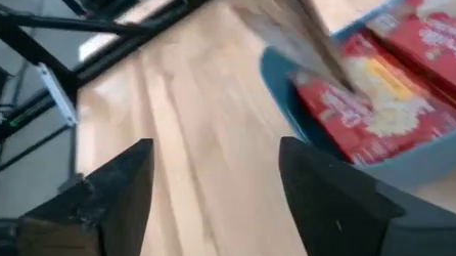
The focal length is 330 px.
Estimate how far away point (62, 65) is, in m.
0.756
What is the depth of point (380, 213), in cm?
6.0
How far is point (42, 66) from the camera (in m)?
0.725
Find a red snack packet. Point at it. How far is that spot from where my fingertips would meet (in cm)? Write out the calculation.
Where the fingertips would meet: at (214, 150), depth ≈ 10.9 cm
Red snack packet: at (380, 126), depth ≈ 30.0 cm
Forward = object depth - fingertip depth = 30.0 - 10.9 = 19.1 cm
Right of the fingertips ≈ 17.0 cm
Down from the fingertips ≈ 1.1 cm
Distance = sqrt(forward^2 + right^2 + down^2) = sqrt(19.1^2 + 17.0^2 + 1.1^2) = 25.6 cm
